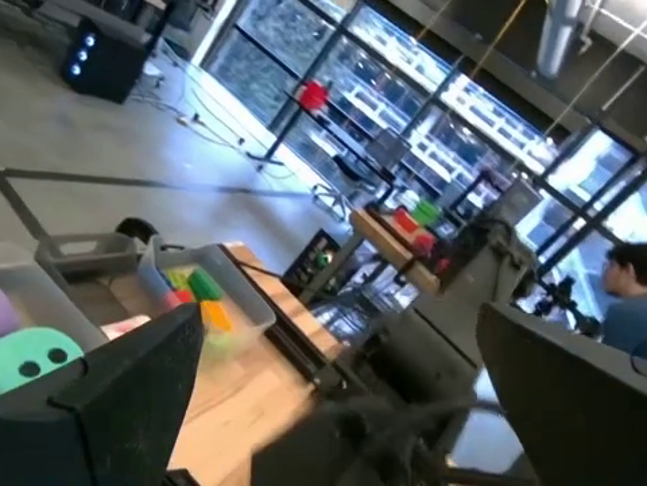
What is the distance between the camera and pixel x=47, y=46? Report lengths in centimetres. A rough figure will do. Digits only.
356
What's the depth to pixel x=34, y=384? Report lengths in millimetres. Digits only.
63
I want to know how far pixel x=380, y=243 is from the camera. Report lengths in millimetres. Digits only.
2032
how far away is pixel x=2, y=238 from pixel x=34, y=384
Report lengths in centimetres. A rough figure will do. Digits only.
205
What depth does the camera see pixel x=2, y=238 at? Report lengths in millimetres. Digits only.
1686
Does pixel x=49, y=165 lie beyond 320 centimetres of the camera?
no
